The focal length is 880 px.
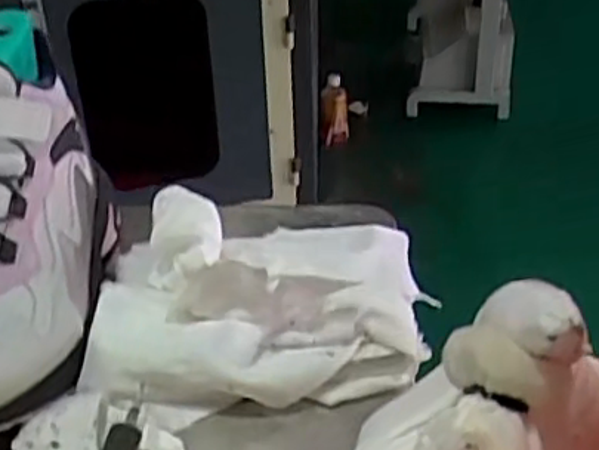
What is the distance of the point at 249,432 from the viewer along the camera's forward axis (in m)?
0.47

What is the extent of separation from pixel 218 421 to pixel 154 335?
0.06 meters

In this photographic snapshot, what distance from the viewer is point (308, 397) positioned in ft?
1.56

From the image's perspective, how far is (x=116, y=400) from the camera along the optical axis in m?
0.47

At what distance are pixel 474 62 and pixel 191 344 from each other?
204.0 cm

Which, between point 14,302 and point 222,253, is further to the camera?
point 222,253

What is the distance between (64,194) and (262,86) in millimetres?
1194

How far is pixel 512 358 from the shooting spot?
20.5 centimetres

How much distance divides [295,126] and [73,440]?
56.42 inches

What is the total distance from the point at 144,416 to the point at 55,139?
173 mm

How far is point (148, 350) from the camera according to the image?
467 millimetres

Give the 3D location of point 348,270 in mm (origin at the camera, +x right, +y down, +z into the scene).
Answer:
(30, 27, 531)

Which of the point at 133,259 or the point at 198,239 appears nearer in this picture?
the point at 198,239

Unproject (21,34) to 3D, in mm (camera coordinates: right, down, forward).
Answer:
(-163, -112, 545)

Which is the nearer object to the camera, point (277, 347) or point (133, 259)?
point (277, 347)

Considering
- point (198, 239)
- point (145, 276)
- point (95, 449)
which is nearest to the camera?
point (95, 449)

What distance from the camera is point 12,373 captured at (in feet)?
1.46

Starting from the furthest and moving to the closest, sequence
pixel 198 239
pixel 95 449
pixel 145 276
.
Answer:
pixel 145 276, pixel 198 239, pixel 95 449

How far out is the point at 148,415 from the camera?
457 mm

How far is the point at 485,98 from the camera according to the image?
2.37 meters

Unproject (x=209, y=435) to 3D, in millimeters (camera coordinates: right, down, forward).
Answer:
(-46, 110, 464)

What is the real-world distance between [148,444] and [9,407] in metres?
0.07

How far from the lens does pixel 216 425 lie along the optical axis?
0.47 m
